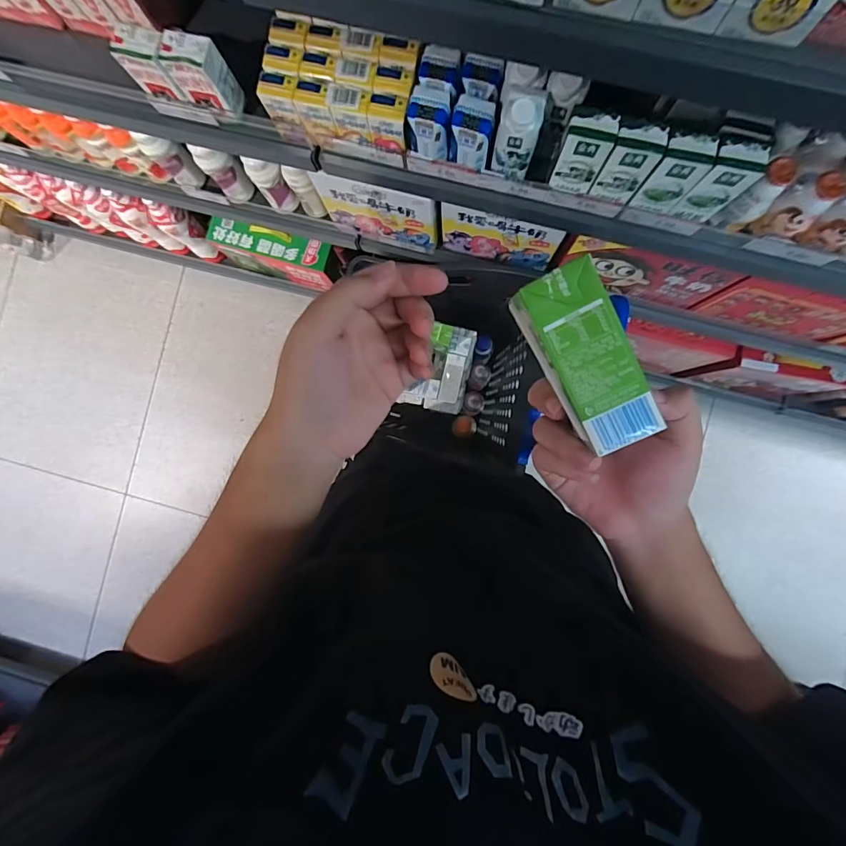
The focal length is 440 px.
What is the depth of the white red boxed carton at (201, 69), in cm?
58.3
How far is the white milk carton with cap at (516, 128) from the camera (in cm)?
54.7
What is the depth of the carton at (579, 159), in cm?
53.2
